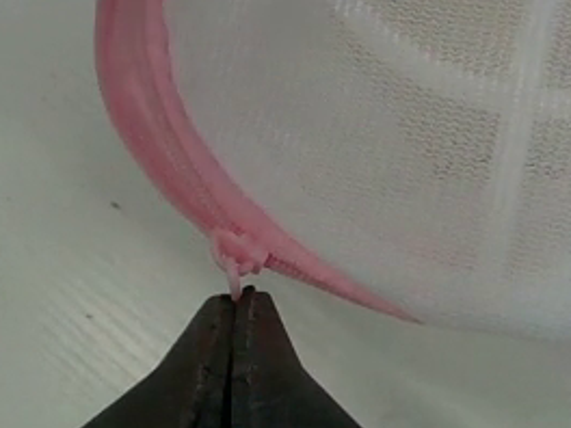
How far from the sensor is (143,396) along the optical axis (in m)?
0.098

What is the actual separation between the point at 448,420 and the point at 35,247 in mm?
139

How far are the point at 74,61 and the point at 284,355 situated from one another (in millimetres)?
192

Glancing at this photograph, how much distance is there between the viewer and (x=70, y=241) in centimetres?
27.2

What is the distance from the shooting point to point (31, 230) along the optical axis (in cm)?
27.6

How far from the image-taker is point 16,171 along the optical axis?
0.280 m

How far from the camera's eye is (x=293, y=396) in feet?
0.321

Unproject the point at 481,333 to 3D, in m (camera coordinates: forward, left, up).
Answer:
(0.236, -0.054, -0.033)

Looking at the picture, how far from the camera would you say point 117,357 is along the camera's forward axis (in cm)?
26.3

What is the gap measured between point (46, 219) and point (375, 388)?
117mm

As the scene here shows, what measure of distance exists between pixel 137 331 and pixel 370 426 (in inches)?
3.01

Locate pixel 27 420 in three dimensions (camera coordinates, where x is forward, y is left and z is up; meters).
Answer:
(0.269, 0.082, -0.065)

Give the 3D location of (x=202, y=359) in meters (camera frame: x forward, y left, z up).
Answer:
(0.110, 0.011, -0.019)

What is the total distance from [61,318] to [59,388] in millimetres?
22

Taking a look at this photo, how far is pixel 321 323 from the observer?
24.8cm

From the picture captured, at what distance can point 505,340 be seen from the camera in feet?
0.769

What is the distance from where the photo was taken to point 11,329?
27.4 centimetres
